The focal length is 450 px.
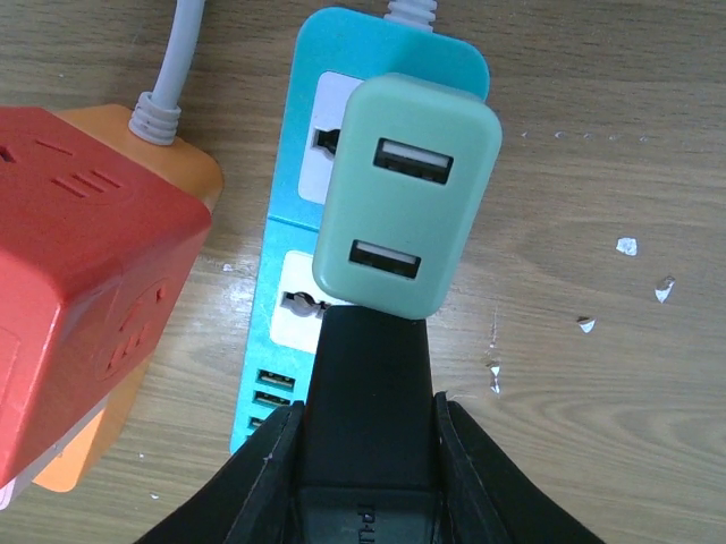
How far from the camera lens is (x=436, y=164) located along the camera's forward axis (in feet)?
0.238

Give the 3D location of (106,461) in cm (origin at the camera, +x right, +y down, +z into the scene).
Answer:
(-13.2, 9.6, 22.4)

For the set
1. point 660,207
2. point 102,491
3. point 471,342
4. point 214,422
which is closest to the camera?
point 660,207

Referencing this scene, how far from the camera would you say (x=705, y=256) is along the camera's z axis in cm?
14.6

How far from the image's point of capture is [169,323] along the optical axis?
0.604 feet

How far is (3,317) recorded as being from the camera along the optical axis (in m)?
0.076

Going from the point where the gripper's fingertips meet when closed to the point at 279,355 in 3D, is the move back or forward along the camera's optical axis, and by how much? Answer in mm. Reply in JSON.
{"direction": "forward", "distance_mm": 50}

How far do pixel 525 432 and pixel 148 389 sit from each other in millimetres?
167

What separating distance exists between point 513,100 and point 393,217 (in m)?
0.083

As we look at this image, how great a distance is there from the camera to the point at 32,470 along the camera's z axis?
0.346 ft

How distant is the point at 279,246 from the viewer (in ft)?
0.425

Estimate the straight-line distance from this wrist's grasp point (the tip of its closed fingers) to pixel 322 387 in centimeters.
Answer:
1.6

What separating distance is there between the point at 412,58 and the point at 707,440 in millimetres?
185

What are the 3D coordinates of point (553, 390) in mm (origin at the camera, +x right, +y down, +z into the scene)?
(74, 46, 174)

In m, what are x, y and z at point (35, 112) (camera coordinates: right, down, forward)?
(-0.086, -0.042, 0.115)

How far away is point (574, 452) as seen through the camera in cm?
18.5

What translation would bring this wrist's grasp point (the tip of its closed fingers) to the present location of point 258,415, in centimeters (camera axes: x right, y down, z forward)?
(-3.8, 1.7, 6.1)

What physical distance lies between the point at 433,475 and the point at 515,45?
0.389 feet

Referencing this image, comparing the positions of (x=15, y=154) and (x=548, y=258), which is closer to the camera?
(x=15, y=154)

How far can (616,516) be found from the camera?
0.197 meters

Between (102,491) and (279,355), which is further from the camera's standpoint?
(102,491)

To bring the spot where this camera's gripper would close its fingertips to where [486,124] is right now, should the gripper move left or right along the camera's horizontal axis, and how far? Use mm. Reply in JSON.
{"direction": "right", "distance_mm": 18}

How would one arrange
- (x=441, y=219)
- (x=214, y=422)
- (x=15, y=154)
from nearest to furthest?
(x=441, y=219), (x=15, y=154), (x=214, y=422)

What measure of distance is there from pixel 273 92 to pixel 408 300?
9.5 cm

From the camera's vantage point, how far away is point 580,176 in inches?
5.53
